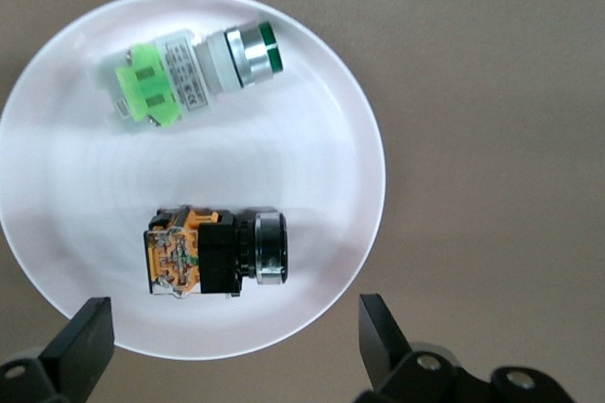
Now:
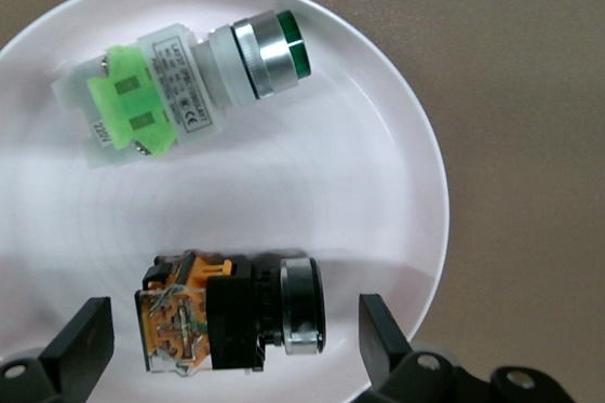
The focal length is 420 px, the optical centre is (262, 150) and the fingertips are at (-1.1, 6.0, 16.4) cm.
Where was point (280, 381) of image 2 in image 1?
[253, 306]
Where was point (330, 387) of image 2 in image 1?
[290, 313]
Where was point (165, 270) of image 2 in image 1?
[166, 218]
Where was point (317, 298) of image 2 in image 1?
[282, 241]
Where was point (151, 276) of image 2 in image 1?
[155, 221]
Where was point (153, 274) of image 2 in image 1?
[157, 220]
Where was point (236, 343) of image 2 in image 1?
[219, 272]
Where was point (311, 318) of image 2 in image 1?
[277, 255]
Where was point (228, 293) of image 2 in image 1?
[215, 235]
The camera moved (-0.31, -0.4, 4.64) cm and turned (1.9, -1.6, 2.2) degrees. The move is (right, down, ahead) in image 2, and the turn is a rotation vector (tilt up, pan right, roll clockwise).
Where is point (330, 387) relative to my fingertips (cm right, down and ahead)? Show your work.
Same point in image 1: (290, 313)
Lens distortion: small
Without the rotation = (290, 313) rotated by (-1.9, 1.6, -2.2) degrees = (309, 328)
Parallax in y = 328 - 387 = -59 px
Pixels from centre = 328 - 150 = 178 px
Depth = (focal length · move down - pixels from centre · move ahead) / parallax = (420 · (-0.4) - 178 · 4.64) / (-59) = (-168 - 825.92) / (-59) = -993.92 / (-59) = 16.8 cm
Right of the camera = (x - centre x) · depth / focal length = (330 - 262) · 16.8 / 420 = 2.7 cm
Down from the camera = (y - centre y) · depth / focal length = (387 - 150) · 16.8 / 420 = 9.5 cm
From the fingertips = (right, down, depth) - fingertips = (2.7, 9.5, 16.8) - (-1.1, 6.0, 16.4) = (3.8, 3.5, 0.4) cm
Is that point where the fingertips would close? no
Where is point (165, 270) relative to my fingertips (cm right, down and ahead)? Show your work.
Same point in image 1: (166, 218)
Lens distortion: small
Without the rotation = (166, 218) rotated by (-1.9, 1.6, -2.2) degrees = (181, 235)
Parallax in y = 235 - 270 = -35 px
Pixels from centre = 235 - 150 = 85 px
Depth = (focal length · move down - pixels from centre · move ahead) / parallax = (420 · (-0.4) - 85 · 4.64) / (-35) = (-168 - 394.4) / (-35) = -562.4 / (-35) = 16.1 cm
Right of the camera = (x - centre x) · depth / focal length = (165 - 262) · 16.1 / 420 = -3.7 cm
Down from the camera = (y - centre y) · depth / focal length = (270 - 150) · 16.1 / 420 = 4.6 cm
From the fingertips = (right, down, depth) - fingertips = (-3.7, 4.6, 16.1) - (-1.1, 6.0, 16.4) = (-2.6, -1.4, -0.3) cm
Is that point where the fingertips would close? maybe
